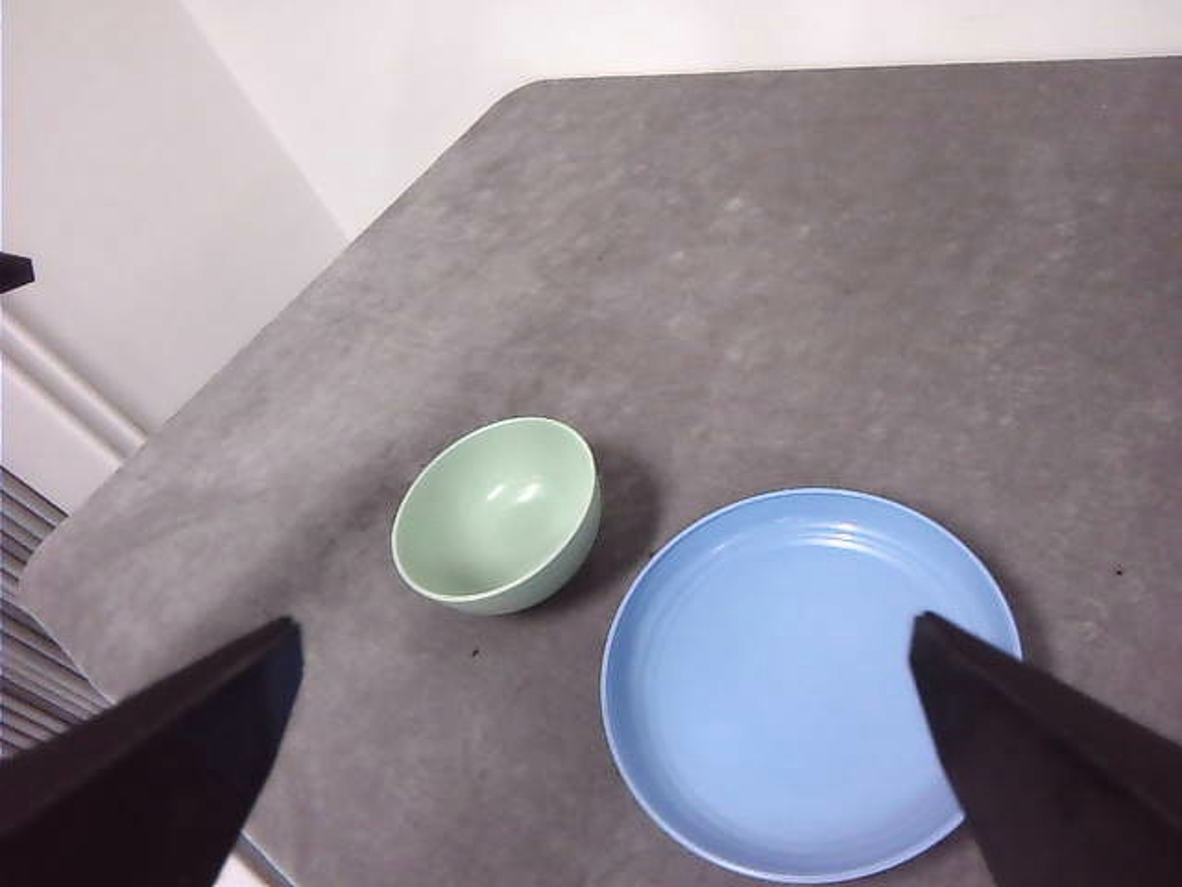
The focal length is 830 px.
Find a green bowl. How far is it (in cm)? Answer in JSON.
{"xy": [499, 518], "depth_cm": 55.3}
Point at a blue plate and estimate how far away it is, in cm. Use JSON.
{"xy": [769, 738], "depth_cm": 40.3}
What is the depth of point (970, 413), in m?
0.485
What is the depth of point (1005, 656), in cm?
10.6
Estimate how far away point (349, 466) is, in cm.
66.0
